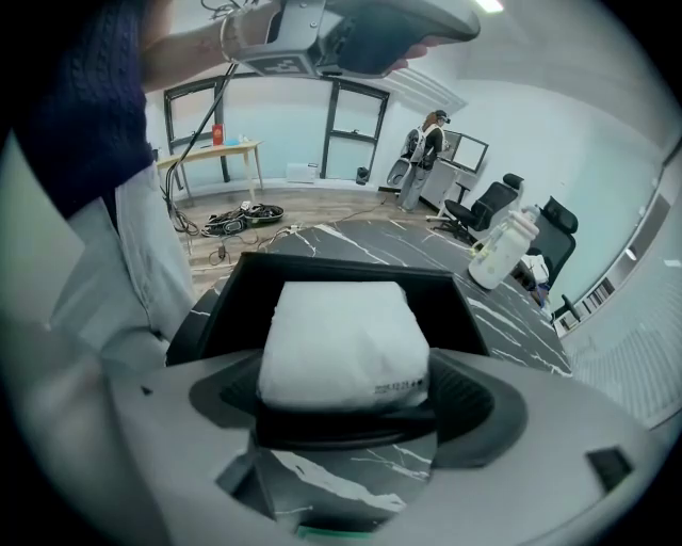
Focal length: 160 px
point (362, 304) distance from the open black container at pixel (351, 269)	43 millimeters
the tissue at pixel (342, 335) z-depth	85 millimeters
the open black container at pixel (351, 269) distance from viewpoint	137 millimeters
